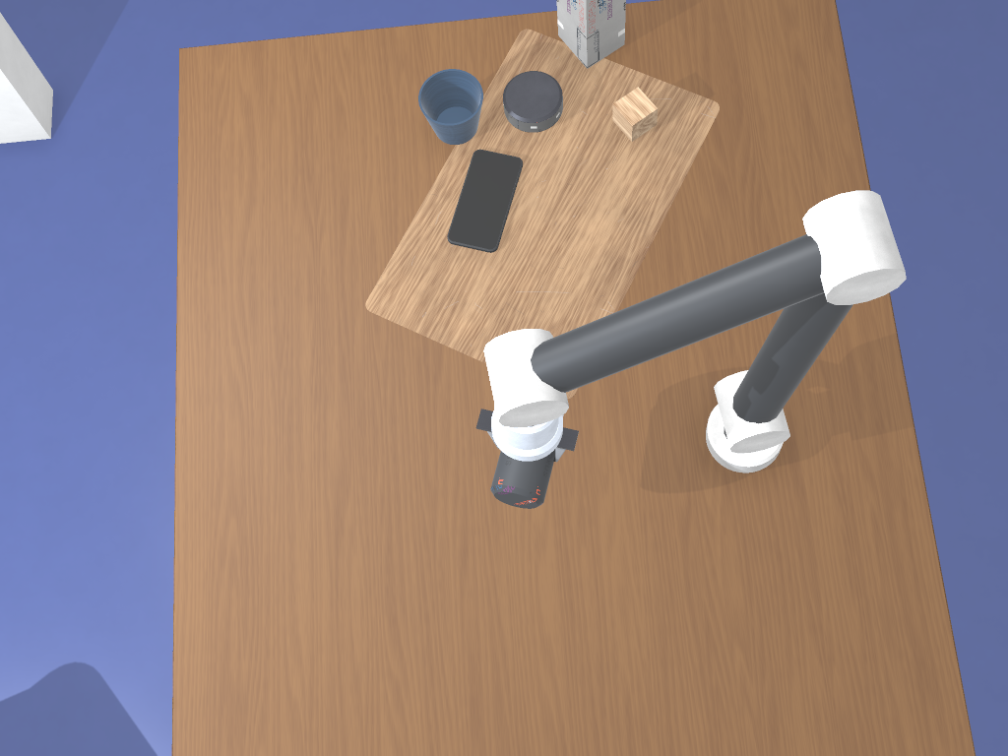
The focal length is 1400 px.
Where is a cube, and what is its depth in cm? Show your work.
Location: (634, 114)
Endpoints: (623, 97), (646, 130)
Span in pixels = √((646 - 623)² + (130 - 97)²) = 40 px
Actual span ≈ 5.6 cm
Depth = focal length · actual span / span in pixels = 1400 · 5.6 / 40 = 196.0 cm
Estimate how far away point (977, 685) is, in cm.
238.0
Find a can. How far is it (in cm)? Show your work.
Location: (533, 101)
Endpoints: (533, 71), (533, 132)
Span in pixels = 132 - 71 = 61 px
Actual span ≈ 9.0 cm
Depth = focal length · actual span / span in pixels = 1400 · 9.0 / 61 = 206.6 cm
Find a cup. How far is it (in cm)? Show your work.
Location: (452, 104)
Endpoints: (450, 69), (450, 144)
Span in pixels = 144 - 69 = 75 px
Actual span ≈ 10.3 cm
Depth = focal length · actual span / span in pixels = 1400 · 10.3 / 75 = 192.3 cm
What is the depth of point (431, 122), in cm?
193.0
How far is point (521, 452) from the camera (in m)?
1.583
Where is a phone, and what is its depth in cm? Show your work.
Location: (484, 201)
Endpoints: (461, 193), (509, 208)
Span in pixels = √((509 - 461)² + (208 - 193)²) = 50 px
Actual span ≈ 7.1 cm
Depth = focal length · actual span / span in pixels = 1400 · 7.1 / 50 = 198.8 cm
